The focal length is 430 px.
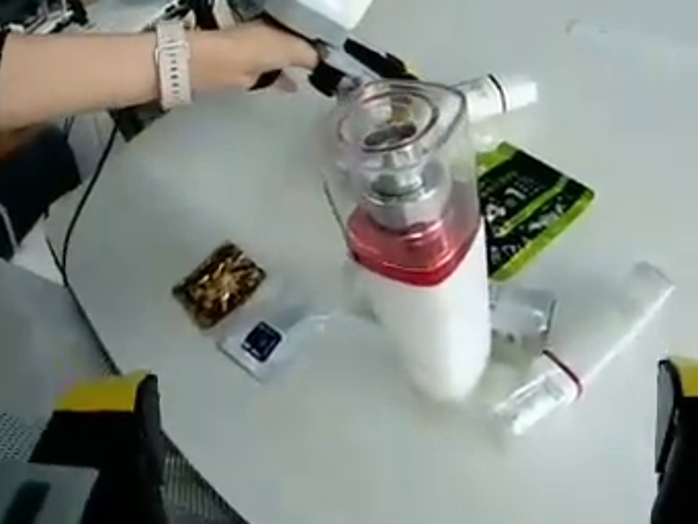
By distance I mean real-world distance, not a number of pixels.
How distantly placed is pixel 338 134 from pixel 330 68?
0.636ft

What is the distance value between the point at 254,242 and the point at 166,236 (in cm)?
10.2

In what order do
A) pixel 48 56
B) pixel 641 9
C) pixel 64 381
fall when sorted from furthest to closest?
pixel 641 9
pixel 64 381
pixel 48 56

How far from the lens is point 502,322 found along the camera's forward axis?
21.1cm

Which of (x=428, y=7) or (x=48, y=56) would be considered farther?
(x=428, y=7)

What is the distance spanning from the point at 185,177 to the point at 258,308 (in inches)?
8.28

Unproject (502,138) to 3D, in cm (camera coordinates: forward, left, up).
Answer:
(33.1, -12.7, 10.1)

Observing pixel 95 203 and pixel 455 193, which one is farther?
pixel 95 203

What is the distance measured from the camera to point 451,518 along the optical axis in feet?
0.590

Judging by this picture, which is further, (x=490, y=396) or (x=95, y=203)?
(x=95, y=203)

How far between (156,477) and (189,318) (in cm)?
24.1

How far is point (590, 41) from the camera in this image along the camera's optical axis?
15.51 inches

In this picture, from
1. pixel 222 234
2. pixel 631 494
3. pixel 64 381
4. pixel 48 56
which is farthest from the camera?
pixel 222 234

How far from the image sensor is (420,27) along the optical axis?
0.514 meters

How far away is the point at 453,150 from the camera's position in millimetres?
107

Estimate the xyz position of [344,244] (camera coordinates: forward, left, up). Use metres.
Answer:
(0.308, 0.003, 0.012)

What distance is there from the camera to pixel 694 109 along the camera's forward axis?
284 mm

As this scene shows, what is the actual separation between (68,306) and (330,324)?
0.271m

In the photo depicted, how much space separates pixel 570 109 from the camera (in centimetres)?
33.1

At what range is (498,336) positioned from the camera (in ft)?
0.759

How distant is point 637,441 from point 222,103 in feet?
1.799

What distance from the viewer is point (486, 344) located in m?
0.194

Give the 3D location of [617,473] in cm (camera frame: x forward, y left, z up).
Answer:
(16.4, -12.3, -11.2)
